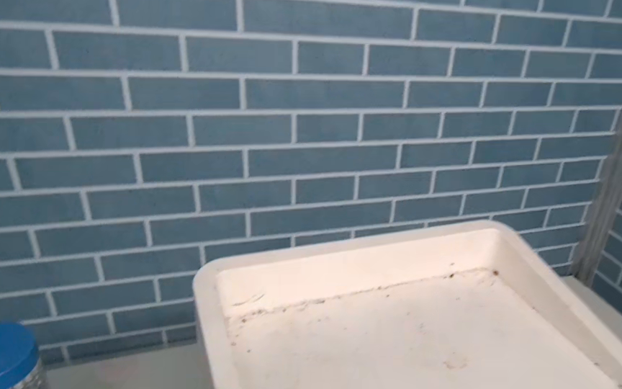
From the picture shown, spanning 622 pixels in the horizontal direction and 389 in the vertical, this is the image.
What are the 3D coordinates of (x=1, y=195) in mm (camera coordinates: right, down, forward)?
(-329, 6, 582)

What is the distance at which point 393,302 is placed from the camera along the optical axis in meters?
0.359

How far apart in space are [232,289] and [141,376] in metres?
0.358

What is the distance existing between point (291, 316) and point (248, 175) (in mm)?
320

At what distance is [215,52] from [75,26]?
0.432 ft

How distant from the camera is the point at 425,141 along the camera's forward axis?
68.7 centimetres

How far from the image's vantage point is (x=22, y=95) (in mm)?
549

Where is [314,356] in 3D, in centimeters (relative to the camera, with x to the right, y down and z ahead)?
(0.3, 9.9, 30.7)

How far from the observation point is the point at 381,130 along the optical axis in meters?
0.661

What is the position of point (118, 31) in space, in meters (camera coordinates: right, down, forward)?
(-0.189, -0.150, 0.546)

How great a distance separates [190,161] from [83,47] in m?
0.149

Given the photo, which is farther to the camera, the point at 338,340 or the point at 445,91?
the point at 445,91

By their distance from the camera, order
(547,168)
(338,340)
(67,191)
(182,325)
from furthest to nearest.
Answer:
1. (547,168)
2. (182,325)
3. (67,191)
4. (338,340)

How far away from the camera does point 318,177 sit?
0.665 meters

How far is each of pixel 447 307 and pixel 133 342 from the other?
0.498m

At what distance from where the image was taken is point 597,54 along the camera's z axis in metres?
0.704

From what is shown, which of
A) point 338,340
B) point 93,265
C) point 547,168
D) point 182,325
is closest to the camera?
point 338,340

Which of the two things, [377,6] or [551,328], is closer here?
[551,328]

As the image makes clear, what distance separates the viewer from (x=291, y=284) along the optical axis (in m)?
0.353

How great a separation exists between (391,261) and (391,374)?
9.6 cm

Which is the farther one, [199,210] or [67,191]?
[199,210]

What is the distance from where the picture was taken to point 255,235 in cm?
67.7

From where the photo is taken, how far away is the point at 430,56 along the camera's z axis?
2.090ft
